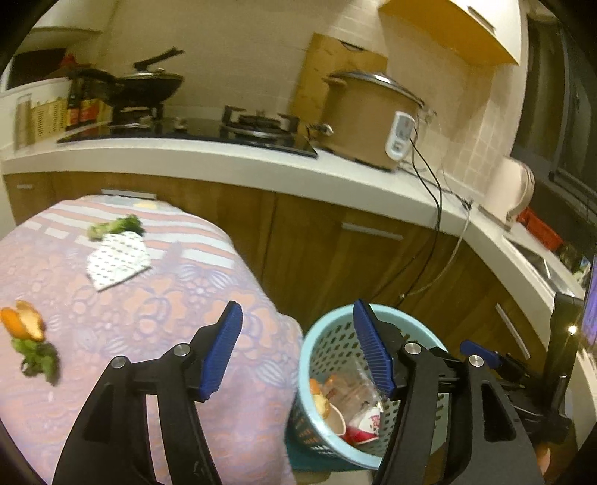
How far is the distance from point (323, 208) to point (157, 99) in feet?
1.972

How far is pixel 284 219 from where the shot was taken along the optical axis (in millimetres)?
425

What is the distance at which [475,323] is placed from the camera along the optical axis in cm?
38.3

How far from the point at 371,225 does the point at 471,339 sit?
0.361 meters

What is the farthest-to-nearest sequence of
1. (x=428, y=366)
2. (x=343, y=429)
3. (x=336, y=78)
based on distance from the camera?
(x=336, y=78) → (x=343, y=429) → (x=428, y=366)

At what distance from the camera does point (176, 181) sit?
1.174ft

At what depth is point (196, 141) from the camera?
1.230 ft

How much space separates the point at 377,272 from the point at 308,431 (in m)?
0.394

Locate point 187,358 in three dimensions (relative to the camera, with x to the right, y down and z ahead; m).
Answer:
(-0.040, 0.040, 0.069)

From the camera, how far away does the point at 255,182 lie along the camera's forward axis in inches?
14.32

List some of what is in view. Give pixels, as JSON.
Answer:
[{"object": "bottles", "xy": [84, 111]}]

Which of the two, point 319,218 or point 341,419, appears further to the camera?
point 319,218

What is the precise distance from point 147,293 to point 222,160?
0.767 ft

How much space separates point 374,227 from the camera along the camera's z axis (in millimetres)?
442

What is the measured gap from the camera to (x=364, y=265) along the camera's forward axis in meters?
0.503

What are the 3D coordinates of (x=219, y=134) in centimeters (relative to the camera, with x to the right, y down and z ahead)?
(-16.8, -23.9, 42.4)

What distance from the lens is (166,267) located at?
248 mm

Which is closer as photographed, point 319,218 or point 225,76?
point 319,218
